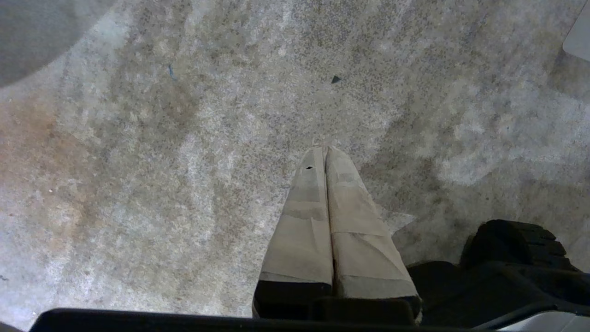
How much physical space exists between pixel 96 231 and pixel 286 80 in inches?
16.94

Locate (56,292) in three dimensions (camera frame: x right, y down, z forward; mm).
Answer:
(-459, 233, 576)

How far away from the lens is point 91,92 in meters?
0.469

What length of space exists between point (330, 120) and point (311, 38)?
0.123m

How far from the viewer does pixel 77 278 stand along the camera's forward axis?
0.565 m

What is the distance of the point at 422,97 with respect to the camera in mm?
454

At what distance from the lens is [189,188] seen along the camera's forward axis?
504 millimetres

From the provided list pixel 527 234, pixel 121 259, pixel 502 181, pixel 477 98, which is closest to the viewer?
pixel 527 234

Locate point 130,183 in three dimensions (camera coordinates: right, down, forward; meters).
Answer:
(-0.278, 0.021, 0.506)

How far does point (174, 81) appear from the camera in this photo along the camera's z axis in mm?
459

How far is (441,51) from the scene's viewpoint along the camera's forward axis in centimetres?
43.5

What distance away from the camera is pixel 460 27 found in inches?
16.76

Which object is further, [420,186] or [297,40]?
[420,186]

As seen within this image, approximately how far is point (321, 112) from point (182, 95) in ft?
0.711

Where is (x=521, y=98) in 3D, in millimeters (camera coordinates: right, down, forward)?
(343, -110, 449)

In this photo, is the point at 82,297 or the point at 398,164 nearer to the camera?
the point at 398,164

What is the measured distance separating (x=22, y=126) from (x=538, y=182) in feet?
2.781

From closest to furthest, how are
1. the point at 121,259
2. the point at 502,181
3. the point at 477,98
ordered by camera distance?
the point at 477,98, the point at 502,181, the point at 121,259

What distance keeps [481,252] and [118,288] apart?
0.646 meters

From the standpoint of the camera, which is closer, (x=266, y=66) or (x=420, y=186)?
(x=266, y=66)

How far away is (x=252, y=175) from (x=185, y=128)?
0.130m

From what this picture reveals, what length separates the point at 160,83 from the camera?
460mm

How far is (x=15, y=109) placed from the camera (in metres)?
0.482
